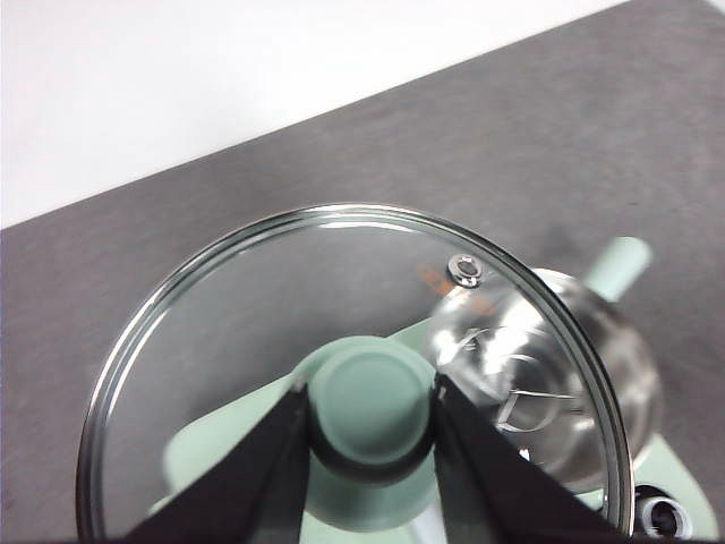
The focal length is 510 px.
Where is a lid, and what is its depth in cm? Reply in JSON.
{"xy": [421, 297], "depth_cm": 18.5}
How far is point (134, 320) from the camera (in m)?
0.156
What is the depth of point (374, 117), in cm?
64.0
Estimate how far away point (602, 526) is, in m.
0.068
